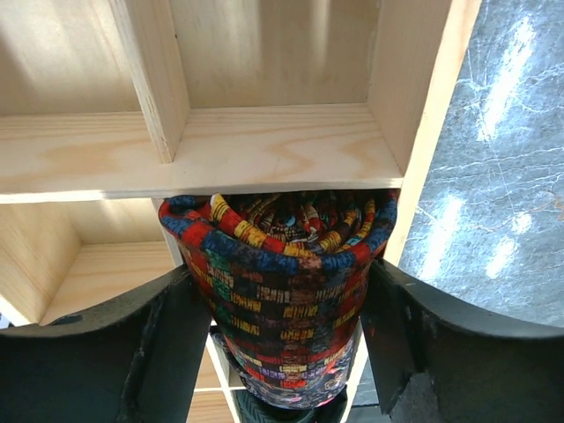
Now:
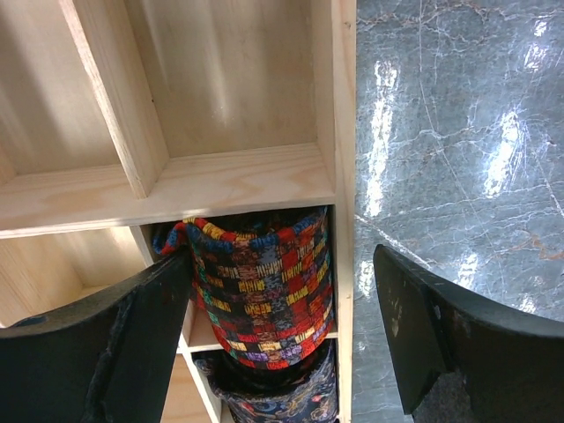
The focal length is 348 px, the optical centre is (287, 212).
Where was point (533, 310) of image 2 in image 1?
[539, 270]
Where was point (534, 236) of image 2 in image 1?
[558, 198]
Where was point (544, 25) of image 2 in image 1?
out of view
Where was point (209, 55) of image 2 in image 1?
out of view
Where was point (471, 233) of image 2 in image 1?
[494, 194]
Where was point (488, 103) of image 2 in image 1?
[542, 48]
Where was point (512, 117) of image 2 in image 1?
out of view
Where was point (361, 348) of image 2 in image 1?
hidden
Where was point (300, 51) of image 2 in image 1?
out of view
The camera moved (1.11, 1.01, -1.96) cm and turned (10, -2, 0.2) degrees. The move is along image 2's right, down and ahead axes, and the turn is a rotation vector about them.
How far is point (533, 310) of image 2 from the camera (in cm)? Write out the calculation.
In image 1: (539, 270)
Lens distortion: small
Without the rotation = (539, 270) rotated by (-10, 2, -0.2) degrees = (571, 337)
Shift in x = 571 - 533 = 38 px
Pixels from centre = 571 - 287 = 284 px
Depth = (focal length * move right - pixels from centre * move ahead) / shift = (348 * 1.11 - 284 * (-1.96)) / 38 = (386.28 - (-556.64)) / 38 = 942.92 / 38 = 24.8 cm
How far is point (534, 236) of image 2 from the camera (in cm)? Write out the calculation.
In image 1: (558, 198)
Lens distortion: small
Without the rotation = (558, 198) rotated by (-10, 2, -0.2) degrees = (580, 259)
Shift in x = 580 - 534 = 46 px
Pixels from centre = 580 - 287 = 293 px
Depth = (focal length * move right - pixels from centre * move ahead) / shift = (348 * 1.11 - 293 * (-1.96)) / 46 = (386.28 - (-574.28)) / 46 = 960.56 / 46 = 20.9 cm
